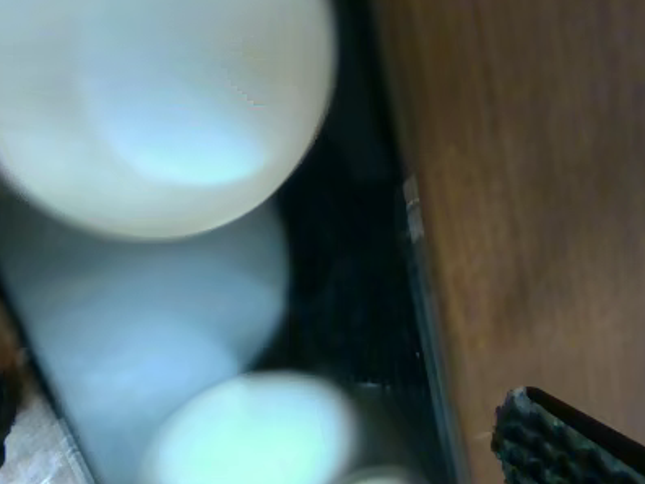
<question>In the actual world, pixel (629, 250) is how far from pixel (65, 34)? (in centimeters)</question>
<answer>11.8</answer>
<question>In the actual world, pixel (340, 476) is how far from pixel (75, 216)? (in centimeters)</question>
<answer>7.6</answer>
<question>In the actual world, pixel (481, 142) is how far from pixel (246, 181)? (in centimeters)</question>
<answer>4.6</answer>
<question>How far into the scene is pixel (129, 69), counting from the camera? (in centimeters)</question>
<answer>7.8</answer>
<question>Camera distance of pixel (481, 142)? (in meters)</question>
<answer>0.103</answer>
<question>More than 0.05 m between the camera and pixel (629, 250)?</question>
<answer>yes</answer>
